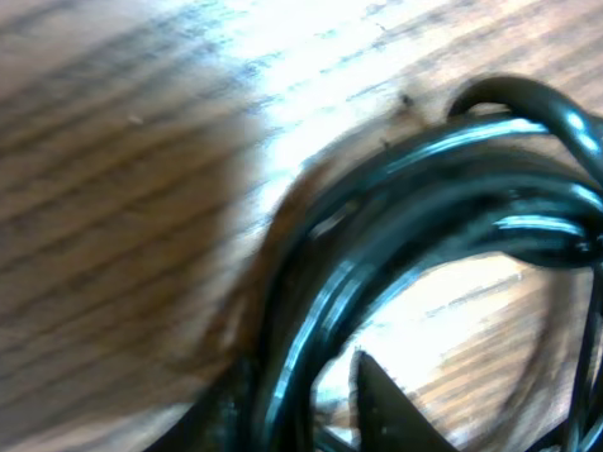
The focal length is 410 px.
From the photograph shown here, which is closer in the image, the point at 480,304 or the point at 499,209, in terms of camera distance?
the point at 499,209

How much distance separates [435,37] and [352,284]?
0.057 metres

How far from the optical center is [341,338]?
0.281 ft

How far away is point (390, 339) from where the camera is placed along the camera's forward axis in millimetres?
107

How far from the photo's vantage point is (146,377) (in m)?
0.090

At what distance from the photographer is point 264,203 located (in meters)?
0.088

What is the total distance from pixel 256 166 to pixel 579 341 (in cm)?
11.8

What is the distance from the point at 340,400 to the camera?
0.352 ft

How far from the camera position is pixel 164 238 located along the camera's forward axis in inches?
3.29

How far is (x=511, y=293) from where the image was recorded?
115 mm

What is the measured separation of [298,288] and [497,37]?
0.073 m

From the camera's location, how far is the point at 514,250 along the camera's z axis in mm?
93

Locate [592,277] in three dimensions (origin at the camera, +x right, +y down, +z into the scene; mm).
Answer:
(89, 16, 123)

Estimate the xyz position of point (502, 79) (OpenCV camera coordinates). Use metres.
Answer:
(0.040, -0.029, 0.081)

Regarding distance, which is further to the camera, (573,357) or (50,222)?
(573,357)

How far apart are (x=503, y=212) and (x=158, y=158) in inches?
2.79

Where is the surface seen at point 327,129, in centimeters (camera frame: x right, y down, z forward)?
(0.6, -2.0, 8.8)

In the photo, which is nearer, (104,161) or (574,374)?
(104,161)

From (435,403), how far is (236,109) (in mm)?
97

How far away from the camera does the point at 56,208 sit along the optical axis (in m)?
0.076

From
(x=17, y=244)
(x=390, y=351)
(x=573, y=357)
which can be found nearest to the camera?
(x=17, y=244)

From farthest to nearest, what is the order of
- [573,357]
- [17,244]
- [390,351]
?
[573,357], [390,351], [17,244]
